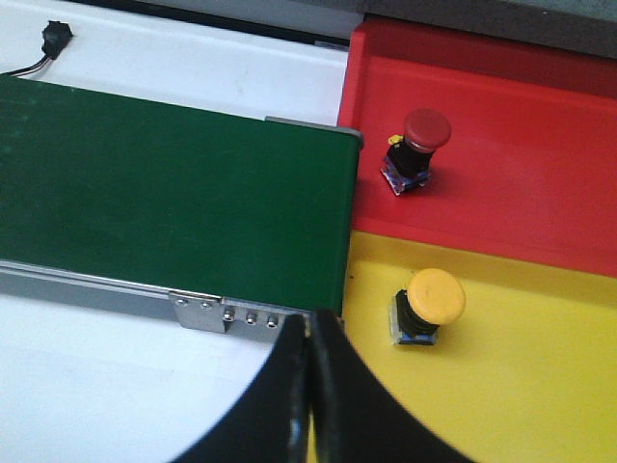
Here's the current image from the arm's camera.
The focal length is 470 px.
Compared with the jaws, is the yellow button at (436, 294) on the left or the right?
I'd say right.
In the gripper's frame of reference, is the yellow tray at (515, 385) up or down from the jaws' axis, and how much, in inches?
For the arm to point straight at the yellow tray at (515, 385), its up/down shift in the tool frame is 6.6 in down.
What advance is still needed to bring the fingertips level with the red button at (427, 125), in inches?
11.0 in from the fingertips.
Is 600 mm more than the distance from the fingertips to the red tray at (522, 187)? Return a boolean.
true
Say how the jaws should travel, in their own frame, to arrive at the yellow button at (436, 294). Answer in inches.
Move 3.2 in right, 3.3 in down and 7.0 in forward.
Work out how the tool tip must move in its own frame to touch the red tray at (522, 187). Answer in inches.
In the tool frame, the offset from the fingertips to the red tray at (522, 187) is 7.7 in right, 2.2 in down and 13.1 in forward.
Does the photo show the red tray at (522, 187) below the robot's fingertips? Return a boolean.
False.
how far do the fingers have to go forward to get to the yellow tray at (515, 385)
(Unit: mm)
Around 194 mm forward.
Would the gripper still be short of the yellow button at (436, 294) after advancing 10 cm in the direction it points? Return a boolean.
true
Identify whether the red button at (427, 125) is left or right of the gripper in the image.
Right for the red button at (427, 125).
